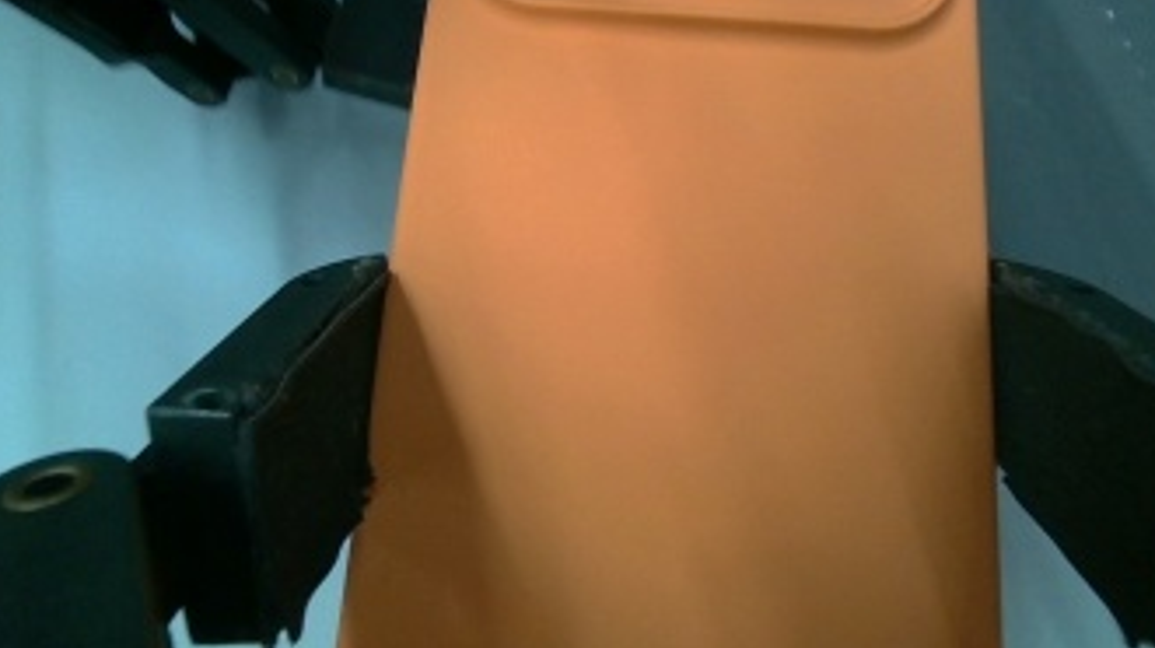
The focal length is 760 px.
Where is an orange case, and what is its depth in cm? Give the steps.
Location: (684, 394)
Edges: (397, 241), (985, 241)
Apparent size = 985 − 397 = 588 px
True size ≈ 6.5 cm
Distance from the camera = focal length × true size ÷ apparent size = 760 × 6.5 ÷ 588 = 8.4 cm
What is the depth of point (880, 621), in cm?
7.5
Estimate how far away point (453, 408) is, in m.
0.081
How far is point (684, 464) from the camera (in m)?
0.079
